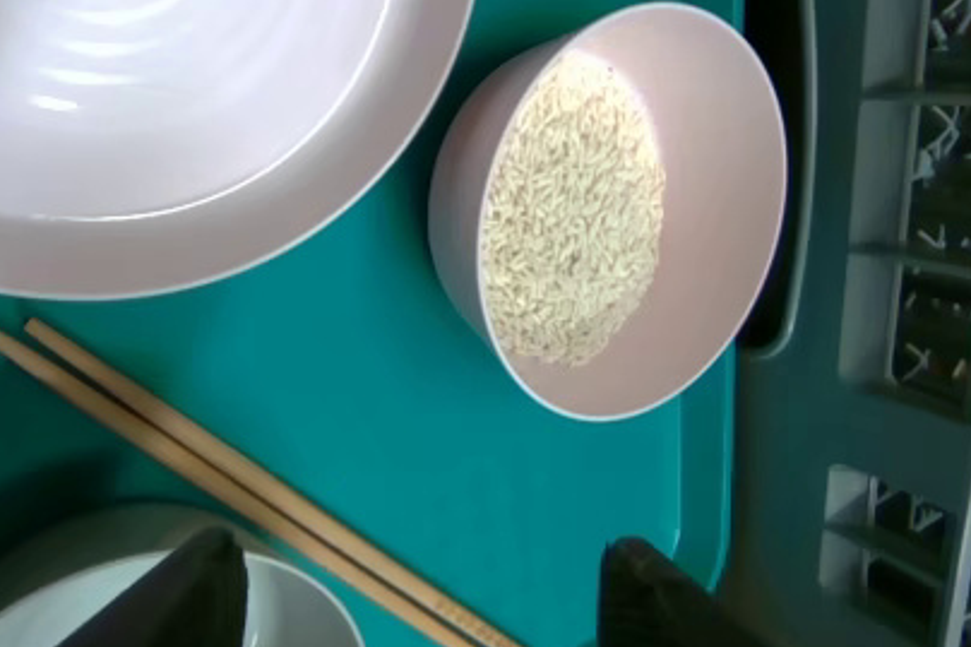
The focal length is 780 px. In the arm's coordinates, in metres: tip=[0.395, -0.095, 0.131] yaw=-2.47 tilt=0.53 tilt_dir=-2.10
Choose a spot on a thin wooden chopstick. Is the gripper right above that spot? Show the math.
Thin wooden chopstick: pixel (130, 395)
Where the gripper would land: (178, 296)
Gap right in the image ≈ -0.015 m
Gap up in the image ≈ -0.024 m
Image right, in the arm's axes = (cos(yaw), sin(yaw)) = (cos(-2.47), sin(-2.47)) = (-0.783, -0.622)
Image up, in the arm's axes = (-sin(yaw), cos(yaw)) = (0.622, -0.783)
Move = gap right · image right + gap up · image up = -0.015 · (-0.783, -0.622) + (-0.024) · (0.622, -0.783) = (-0.003, 0.028) m
Target = tip + move = (0.395, -0.095) + (-0.003, 0.028) = (0.392, -0.067) m
Distance to move = √((-0.003)² + 0.028²) = 0.028 m
Lined up (within 0.02 m)? 0.028 ≥ 0.02, so no
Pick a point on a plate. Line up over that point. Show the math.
Plate: pixel (63, 70)
Where the gripper would land: (178, 296)
Gap right in the image ≈ -0.024 m
Gap up in the image ≈ 0.058 m
Image right, in the arm's axes = (cos(yaw), sin(yaw)) = (cos(-2.47), sin(-2.47)) = (-0.783, -0.622)
Image up, in the arm's axes = (-sin(yaw), cos(yaw)) = (0.622, -0.783)
Move = gap right · image right + gap up · image up = -0.024 · (-0.783, -0.622) + 0.058 · (0.622, -0.783) = (0.055, -0.030) m
Target = tip + move = (0.395, -0.095) + (0.055, -0.030) = (0.450, -0.125) m
Distance to move = √(0.055² + (-0.030)²) = 0.063 m
Already lined up (within 0.02 m)? 0.063 ≥ 0.02, so no
